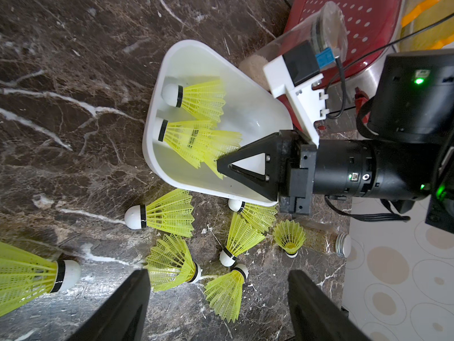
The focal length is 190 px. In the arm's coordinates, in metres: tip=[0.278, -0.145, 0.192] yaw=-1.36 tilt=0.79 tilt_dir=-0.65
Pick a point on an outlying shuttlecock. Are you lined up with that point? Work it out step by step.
Outlying shuttlecock: pixel (223, 291)
Where the gripper would land, going straight down: (135, 218)
Gap right in the image ≈ 0.135 m
Gap up in the image ≈ -0.130 m
Image right, in the arm's axes = (cos(yaw), sin(yaw)) = (cos(-1.36), sin(-1.36)) = (0.209, -0.978)
Image up, in the arm's axes = (-sin(yaw), cos(yaw)) = (0.978, 0.209)
Move = gap right × image right + gap up × image up = 0.135 × (0.209, -0.978) + (-0.130) × (0.978, 0.209) = (-0.099, -0.159) m
Goal = tip + move = (0.278, -0.145) + (-0.099, -0.159) = (0.179, -0.304) m
Distance to move = √((-0.099)² + (-0.159)²) = 0.187 m
Lined up (within 0.02 m)? 0.187 ≥ 0.02, so no
